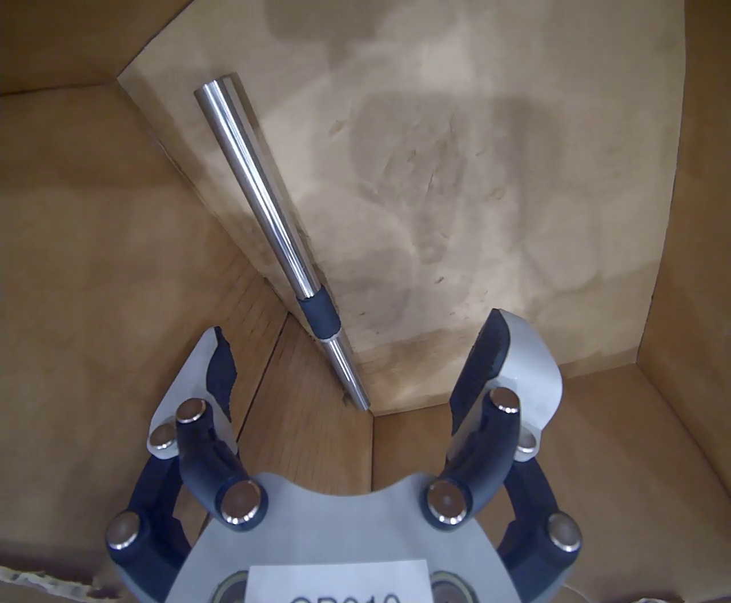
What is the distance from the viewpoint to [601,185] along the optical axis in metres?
0.14

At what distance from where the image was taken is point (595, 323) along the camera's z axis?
211 mm

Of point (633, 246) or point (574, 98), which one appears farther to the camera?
point (633, 246)

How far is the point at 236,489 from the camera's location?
2.39 inches

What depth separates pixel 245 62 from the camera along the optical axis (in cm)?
11.5

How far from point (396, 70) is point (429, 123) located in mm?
27

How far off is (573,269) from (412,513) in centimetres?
19.1

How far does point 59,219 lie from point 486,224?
0.663 ft

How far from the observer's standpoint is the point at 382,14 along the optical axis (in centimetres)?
10.2

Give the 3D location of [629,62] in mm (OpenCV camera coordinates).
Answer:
(120, -111, 106)

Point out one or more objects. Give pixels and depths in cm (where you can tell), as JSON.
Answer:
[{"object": "box", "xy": [484, 170], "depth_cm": 14.3}, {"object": "shiny metal rod", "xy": [267, 227]}]

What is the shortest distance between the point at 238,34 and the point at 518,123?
0.437ft

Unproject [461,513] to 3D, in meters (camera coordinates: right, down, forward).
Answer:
(0.021, 0.044, 0.058)

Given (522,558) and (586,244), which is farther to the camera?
(586,244)

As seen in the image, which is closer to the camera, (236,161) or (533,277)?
(236,161)

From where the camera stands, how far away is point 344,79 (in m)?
0.12

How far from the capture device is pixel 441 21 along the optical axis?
10.3cm

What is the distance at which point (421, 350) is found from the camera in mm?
235
